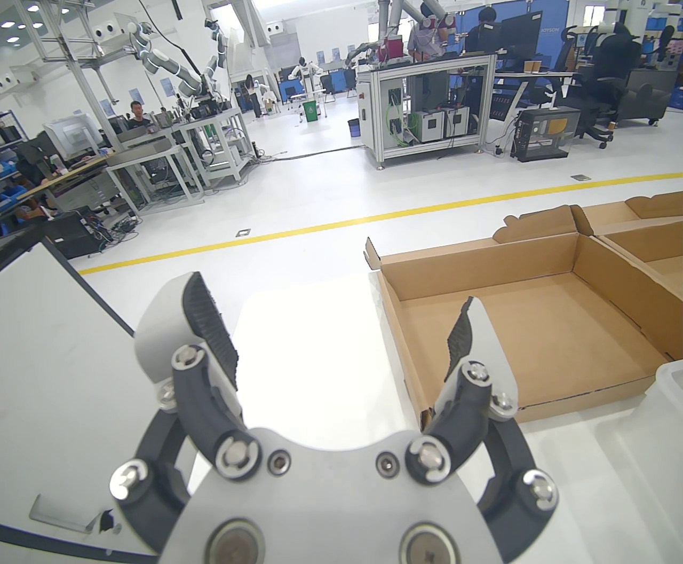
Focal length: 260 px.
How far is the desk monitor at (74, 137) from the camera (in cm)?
296.0
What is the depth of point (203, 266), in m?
1.995
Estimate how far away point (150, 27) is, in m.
2.490
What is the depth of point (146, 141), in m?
3.166
